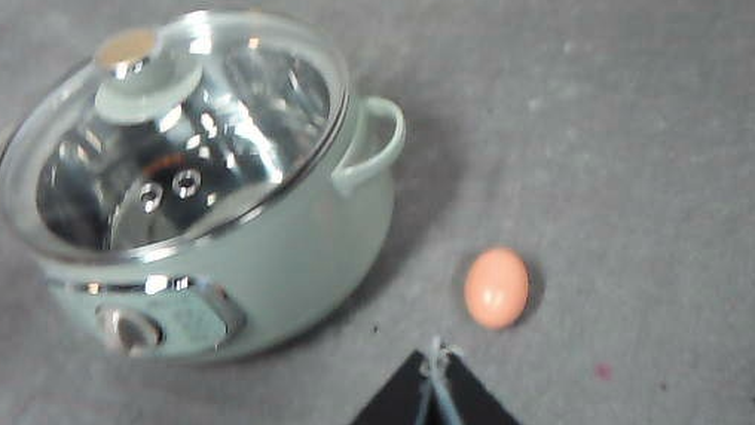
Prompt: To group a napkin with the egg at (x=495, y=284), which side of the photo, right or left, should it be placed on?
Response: right

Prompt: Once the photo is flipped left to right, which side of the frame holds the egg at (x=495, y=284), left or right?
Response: left

